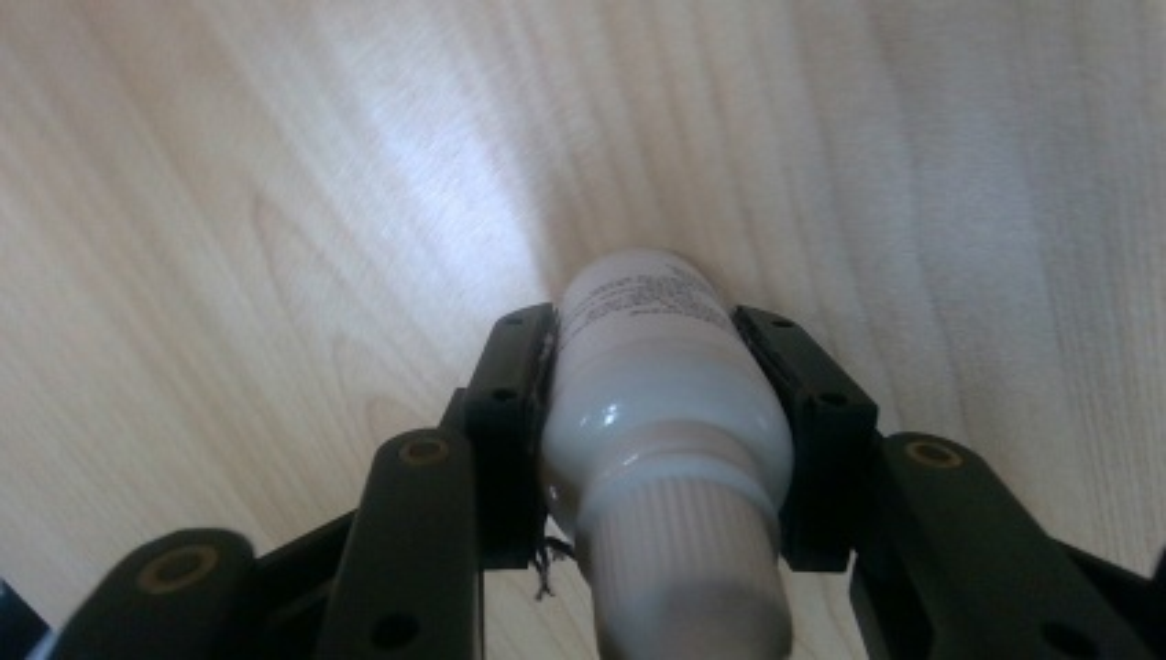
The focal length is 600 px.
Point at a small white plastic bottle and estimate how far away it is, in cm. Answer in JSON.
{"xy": [666, 433], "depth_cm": 6.6}
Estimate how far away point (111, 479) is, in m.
0.144
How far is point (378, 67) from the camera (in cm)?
10.4
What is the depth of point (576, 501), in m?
0.071
